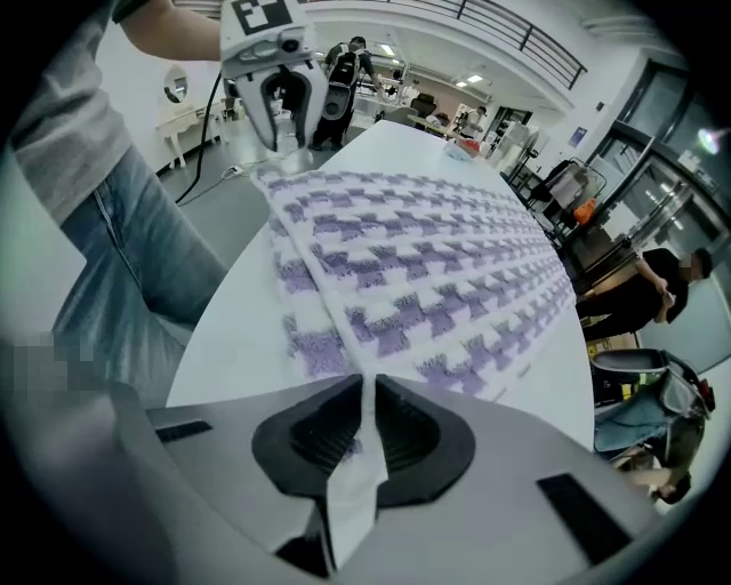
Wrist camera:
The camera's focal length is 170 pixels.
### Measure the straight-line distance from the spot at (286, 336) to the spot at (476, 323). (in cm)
17.4 cm

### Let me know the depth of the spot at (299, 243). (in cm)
15.6 cm

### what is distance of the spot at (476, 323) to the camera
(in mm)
152 mm

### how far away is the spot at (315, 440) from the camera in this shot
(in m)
0.062 m

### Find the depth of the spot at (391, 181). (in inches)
9.8 in

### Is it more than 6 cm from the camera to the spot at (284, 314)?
Yes

